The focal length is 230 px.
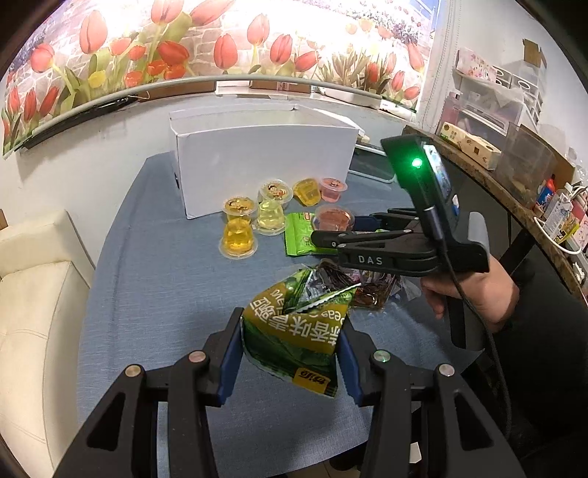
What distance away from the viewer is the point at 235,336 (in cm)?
9.1

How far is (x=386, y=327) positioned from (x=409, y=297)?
58 mm

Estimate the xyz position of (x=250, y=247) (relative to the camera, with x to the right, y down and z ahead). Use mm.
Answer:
(-45, -8, 257)

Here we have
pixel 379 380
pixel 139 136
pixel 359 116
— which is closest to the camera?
pixel 379 380

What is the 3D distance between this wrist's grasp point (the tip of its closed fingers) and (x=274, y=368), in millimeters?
37

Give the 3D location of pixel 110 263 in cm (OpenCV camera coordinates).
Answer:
(-22.0, 1.1, 21.2)

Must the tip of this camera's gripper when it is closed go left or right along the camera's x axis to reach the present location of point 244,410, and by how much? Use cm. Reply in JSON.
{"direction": "left", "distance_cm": 3.4}

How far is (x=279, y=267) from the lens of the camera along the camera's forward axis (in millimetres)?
247

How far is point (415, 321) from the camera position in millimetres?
216

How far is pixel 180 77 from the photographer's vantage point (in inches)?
14.51

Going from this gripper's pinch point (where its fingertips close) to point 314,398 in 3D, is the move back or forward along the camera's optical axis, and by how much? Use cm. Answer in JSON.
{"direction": "forward", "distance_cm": 2.3}

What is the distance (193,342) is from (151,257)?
0.120 metres

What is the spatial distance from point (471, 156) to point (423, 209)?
29.52 inches

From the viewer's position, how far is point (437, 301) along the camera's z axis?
18.0 cm

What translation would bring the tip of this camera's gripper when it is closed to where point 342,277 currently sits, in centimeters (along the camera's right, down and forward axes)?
(5.4, -1.1, 9.5)

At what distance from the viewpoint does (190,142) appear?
214 mm

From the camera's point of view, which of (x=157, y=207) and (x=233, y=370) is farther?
(x=157, y=207)

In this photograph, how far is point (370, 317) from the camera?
21.4 cm

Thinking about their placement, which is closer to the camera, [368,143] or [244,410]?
[244,410]

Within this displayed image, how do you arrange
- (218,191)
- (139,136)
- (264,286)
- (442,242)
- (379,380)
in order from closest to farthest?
(379,380)
(442,242)
(264,286)
(218,191)
(139,136)

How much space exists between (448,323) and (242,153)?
0.305 meters

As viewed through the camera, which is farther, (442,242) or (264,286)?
(264,286)

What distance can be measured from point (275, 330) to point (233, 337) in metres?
0.018

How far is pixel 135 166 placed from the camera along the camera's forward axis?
1.635 ft

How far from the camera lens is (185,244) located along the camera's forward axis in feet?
0.824

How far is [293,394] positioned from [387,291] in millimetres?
146

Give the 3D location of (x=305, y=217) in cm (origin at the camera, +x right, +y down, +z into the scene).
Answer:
(2.1, -4.9, 29.6)
